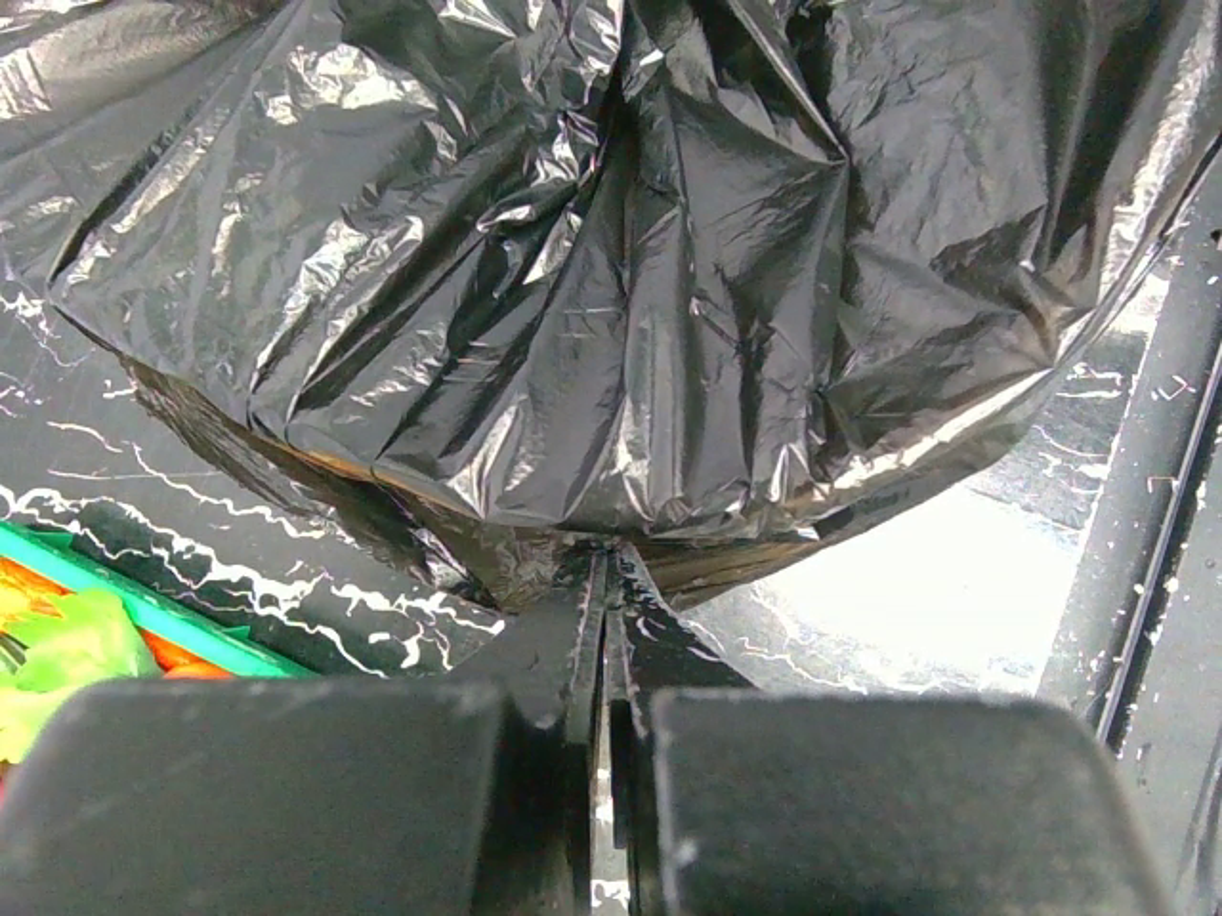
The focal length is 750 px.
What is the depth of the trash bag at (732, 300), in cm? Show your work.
Real size ≈ 16.0 cm
Endpoints: (50, 300), (1123, 300)
Size in the image = 1123 − 50 = 1073 px
Distance = focal length × real size / size in the image = 750 × 16.0 / 1073 = 11.2 cm
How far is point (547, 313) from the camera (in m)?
0.118
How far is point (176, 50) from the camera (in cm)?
13.1
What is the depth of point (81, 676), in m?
0.355
